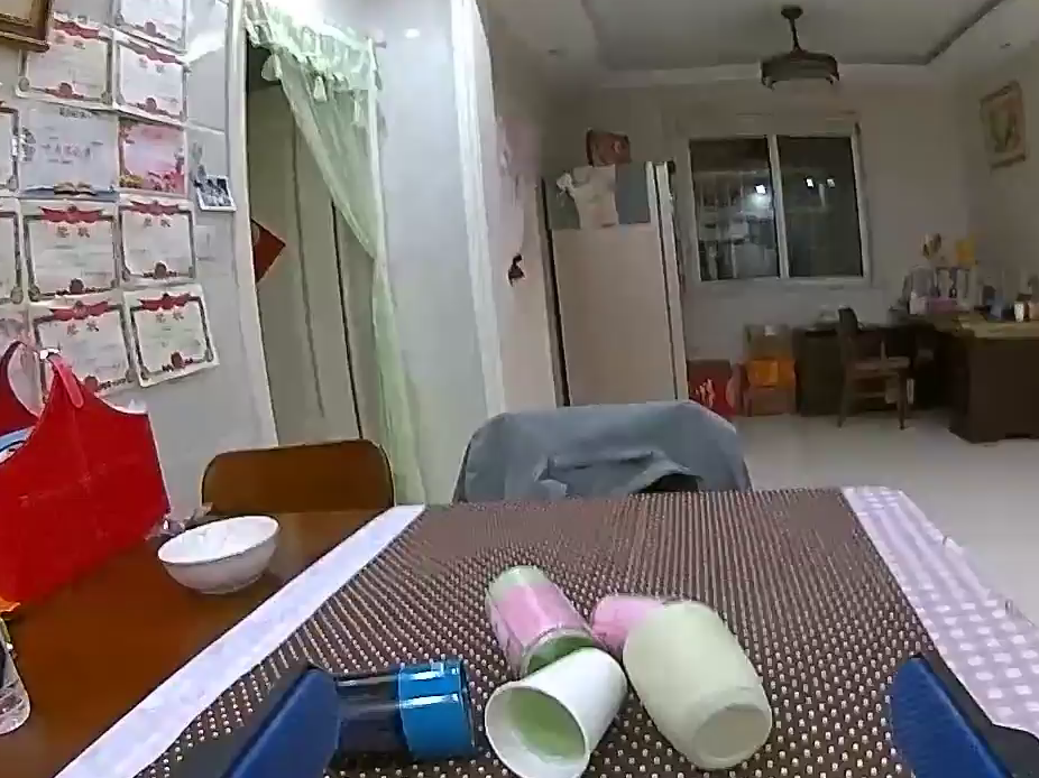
**Would the white paper cup near (544,724) be narrow enough for fingers opened to 0.2 metres?**
Yep

**Relative to the red bag near (77,491), is the small pink cup near (619,613) on the left or the right in the image?**
right

**With the white paper cup near (544,724) as the goal, is the required motion of the red bag near (77,491) to the left or to the right in the image?**
right

**in the photo, does the red bag near (77,491) have to go down or up to get to the small pink cup near (619,613)?**
down

